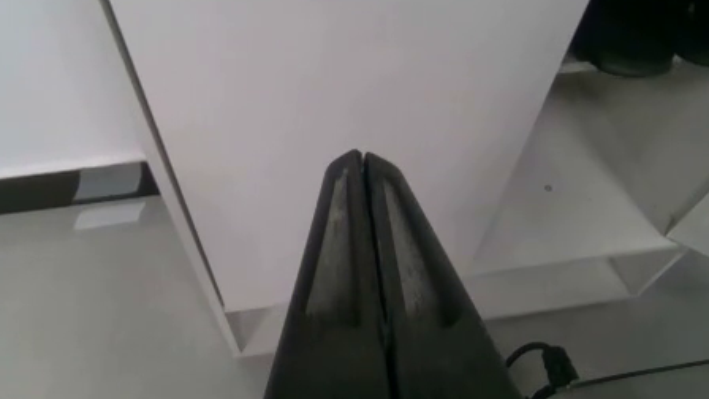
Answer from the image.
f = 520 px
What distance is the point at [423, 148] from the camera at? Measure in cm. Round it. Leave out the unit.
33
In this photo, does the point at [532, 187] lie less than 100 cm from the point the shot was taken from?
Yes.
I want to know how far the point at [698, 322] is from the camera. Measure in cm. Round it. Leave out the unit.
58
How distant is the point at [532, 187] from the point at [581, 247]? Measure in cm. Round it. Leave out the unit.
8
Distance from the point at [594, 182] to the point at [423, 148]? Measure in cm. Round it. Leave out the unit.
28
Which is closer to where the photo was taken from, the point at [594, 182] or the point at [113, 19]?
point at [113, 19]
